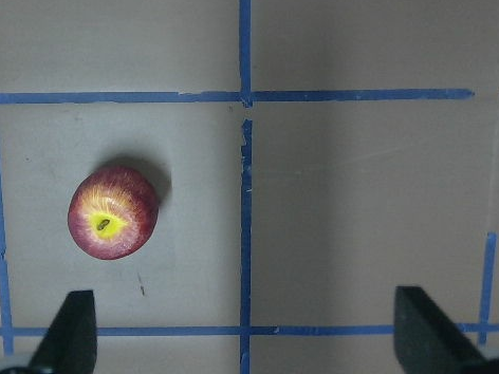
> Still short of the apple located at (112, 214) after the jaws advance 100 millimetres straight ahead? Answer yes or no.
Yes
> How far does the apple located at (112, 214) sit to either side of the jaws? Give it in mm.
left by 92
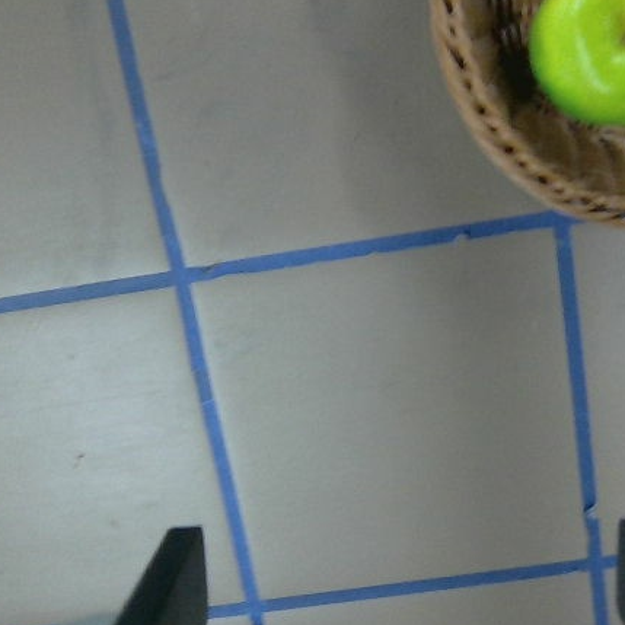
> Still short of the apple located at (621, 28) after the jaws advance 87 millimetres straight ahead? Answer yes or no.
Yes
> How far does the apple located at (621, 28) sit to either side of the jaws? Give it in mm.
right by 110
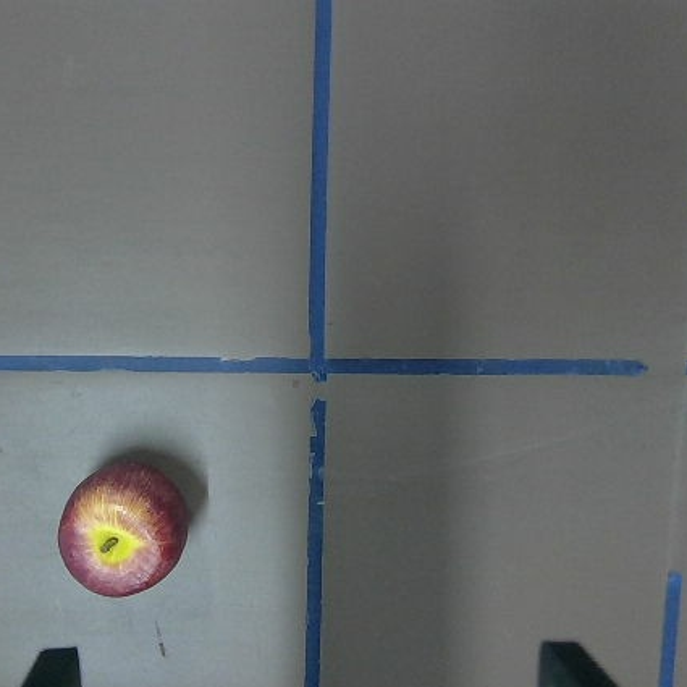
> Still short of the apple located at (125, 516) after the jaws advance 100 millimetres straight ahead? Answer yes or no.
Yes
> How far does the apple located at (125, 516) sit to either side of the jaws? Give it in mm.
left by 86
